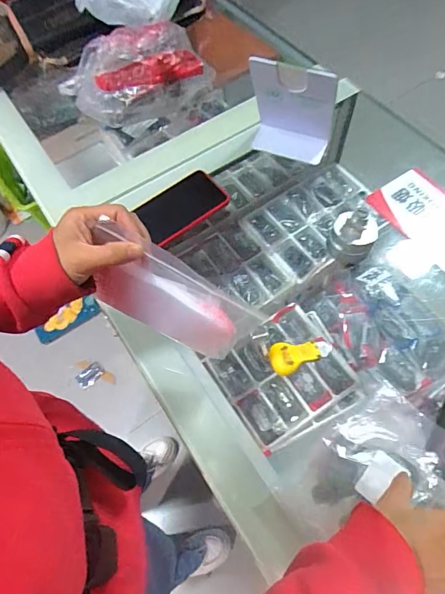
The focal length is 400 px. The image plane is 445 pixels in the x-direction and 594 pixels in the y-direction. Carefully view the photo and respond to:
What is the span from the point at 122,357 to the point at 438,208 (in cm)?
107.9

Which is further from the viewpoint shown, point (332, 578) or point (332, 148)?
point (332, 148)

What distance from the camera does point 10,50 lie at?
2.476ft

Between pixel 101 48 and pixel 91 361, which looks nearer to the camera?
pixel 101 48

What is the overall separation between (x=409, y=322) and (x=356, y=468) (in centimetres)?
40.8

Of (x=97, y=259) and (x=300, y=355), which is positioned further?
(x=300, y=355)

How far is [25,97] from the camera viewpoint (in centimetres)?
94.6

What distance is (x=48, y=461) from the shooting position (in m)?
0.264

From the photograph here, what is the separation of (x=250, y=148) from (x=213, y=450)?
42.6cm

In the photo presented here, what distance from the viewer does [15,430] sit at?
0.246 meters

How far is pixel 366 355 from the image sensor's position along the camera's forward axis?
2.317ft

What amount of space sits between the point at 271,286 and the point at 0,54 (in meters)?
0.674

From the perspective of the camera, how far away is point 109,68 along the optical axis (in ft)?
1.990

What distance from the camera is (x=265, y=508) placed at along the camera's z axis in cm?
40.2

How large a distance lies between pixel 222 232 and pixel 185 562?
2.711 feet

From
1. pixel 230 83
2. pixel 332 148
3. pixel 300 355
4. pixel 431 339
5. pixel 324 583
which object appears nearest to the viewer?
pixel 324 583

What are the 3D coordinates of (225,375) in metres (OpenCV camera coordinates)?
(0.005, 0.125, 0.641)

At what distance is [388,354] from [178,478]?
0.770 meters

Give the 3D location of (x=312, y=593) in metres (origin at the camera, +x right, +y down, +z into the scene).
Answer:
(0.060, 0.199, 0.271)

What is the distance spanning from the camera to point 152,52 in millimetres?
580

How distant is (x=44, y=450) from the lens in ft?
0.868

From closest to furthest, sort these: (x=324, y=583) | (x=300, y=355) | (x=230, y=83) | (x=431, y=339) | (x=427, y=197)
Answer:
(x=324, y=583), (x=300, y=355), (x=427, y=197), (x=431, y=339), (x=230, y=83)

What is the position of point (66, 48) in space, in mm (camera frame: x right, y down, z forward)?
(-256, -405, 659)
